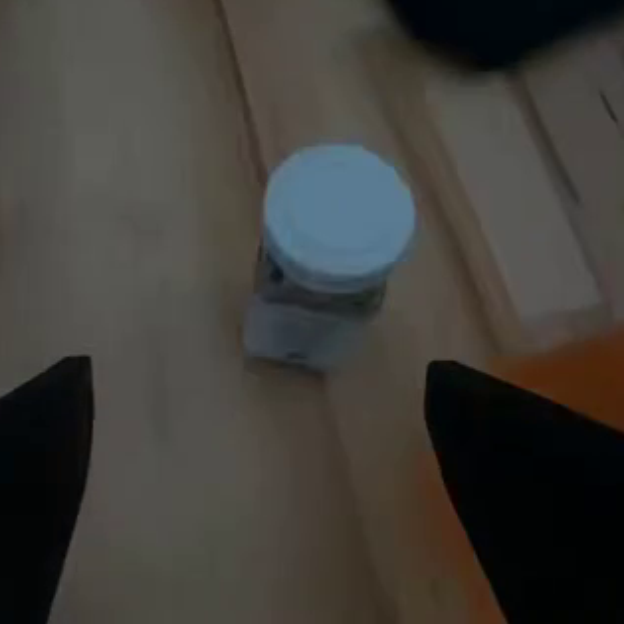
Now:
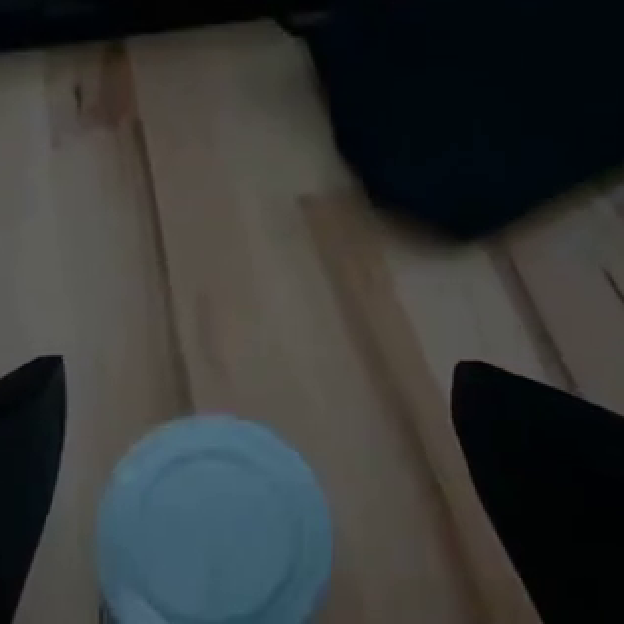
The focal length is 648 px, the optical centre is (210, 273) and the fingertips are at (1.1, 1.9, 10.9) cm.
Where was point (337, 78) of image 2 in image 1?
out of view
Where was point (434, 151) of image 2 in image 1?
out of view
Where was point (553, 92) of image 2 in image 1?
out of view
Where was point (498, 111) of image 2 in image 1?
out of view
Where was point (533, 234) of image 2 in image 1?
[544, 65]
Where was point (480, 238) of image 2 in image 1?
[500, 67]
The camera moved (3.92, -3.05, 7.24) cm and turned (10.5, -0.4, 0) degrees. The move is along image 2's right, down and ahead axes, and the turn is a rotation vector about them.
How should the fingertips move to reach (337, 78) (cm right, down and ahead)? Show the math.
Match in image 1: out of view, so can't triangulate
Depth ≈ 31.3 cm
Right of the camera = (x - centre x) × depth / focal length = (337 - 210) × 31.3 / 648 = 6.1 cm
Down from the camera = (y - centre y) × depth / focal length = (78 - 273) × 31.3 / 648 = -9.4 cm
From the fingertips = (right, down, depth) - fingertips = (6.1, -9.4, 31.3) - (1.1, 1.9, 10.9) = (5.0, -11.3, 20.4) cm
Between the fingers? no
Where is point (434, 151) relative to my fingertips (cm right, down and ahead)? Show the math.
Match in image 1: out of view, so can't triangulate
Depth ≈ 29.1 cm
Right of the camera = (x - centre x) × depth / focal length = (434 - 210) × 29.1 / 648 = 10.1 cm
Down from the camera = (y - centre y) × depth / focal length = (151 - 273) × 29.1 / 648 = -5.5 cm
From the fingertips = (right, down, depth) - fingertips = (10.1, -5.5, 29.1) - (1.1, 1.9, 10.9) = (9.0, -7.4, 18.2) cm
Between the fingers? no
